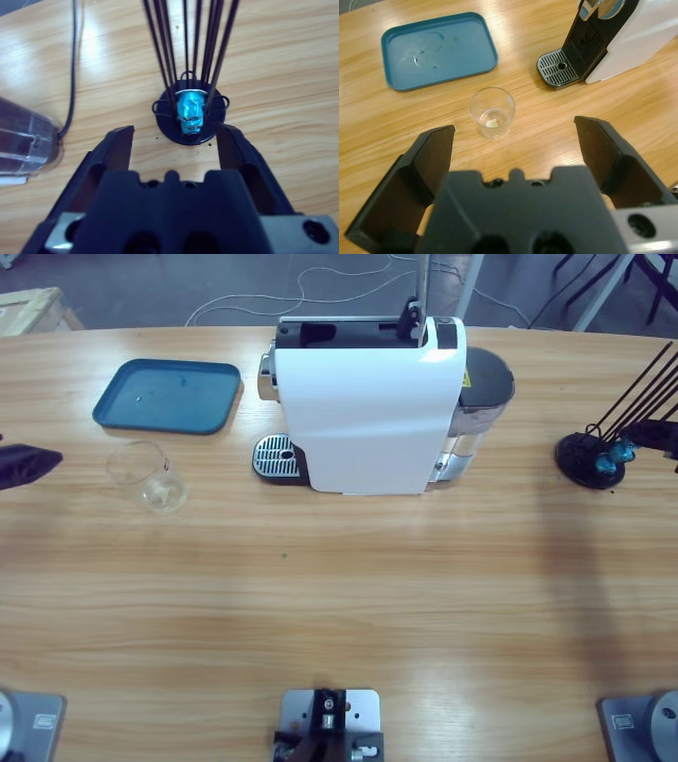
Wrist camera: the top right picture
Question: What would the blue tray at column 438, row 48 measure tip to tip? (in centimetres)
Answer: 24.2 cm

